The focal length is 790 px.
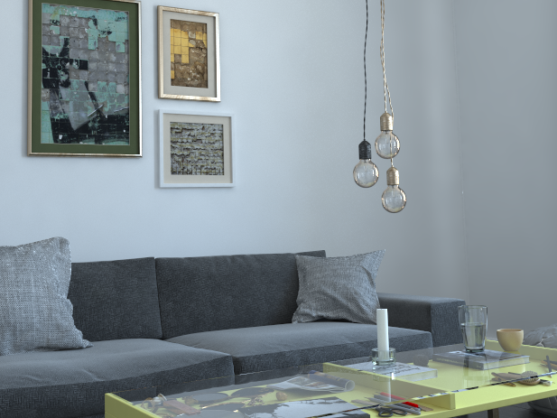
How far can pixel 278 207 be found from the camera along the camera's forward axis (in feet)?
14.8

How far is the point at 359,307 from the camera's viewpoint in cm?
381

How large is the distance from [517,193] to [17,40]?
2936 mm

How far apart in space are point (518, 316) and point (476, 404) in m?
2.86

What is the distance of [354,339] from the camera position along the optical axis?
3338mm

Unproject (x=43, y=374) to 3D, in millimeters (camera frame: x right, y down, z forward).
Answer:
(-781, 547, 2773)

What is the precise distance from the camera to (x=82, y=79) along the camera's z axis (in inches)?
157

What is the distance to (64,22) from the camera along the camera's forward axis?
3.95 metres

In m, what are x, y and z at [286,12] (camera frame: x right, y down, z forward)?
(0.05, -1.15, 4.58)

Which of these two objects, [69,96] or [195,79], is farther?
[195,79]

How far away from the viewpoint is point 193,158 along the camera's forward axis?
14.0 ft

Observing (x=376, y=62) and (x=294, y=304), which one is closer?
(x=294, y=304)

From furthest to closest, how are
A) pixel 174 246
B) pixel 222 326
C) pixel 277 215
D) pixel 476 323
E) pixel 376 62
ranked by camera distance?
1. pixel 376 62
2. pixel 277 215
3. pixel 174 246
4. pixel 222 326
5. pixel 476 323

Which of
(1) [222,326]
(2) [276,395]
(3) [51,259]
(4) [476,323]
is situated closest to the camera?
(4) [476,323]

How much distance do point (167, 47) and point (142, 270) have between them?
4.04 feet

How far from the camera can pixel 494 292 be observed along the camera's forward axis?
4.95m

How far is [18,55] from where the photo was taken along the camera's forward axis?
12.6 feet

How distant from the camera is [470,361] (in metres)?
8.77

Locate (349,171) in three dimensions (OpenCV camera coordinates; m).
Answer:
(0.43, -0.22, 4.75)

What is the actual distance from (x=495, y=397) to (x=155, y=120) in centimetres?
255

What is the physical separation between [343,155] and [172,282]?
1456 millimetres

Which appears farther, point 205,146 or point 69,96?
point 205,146

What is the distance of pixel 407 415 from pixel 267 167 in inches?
103
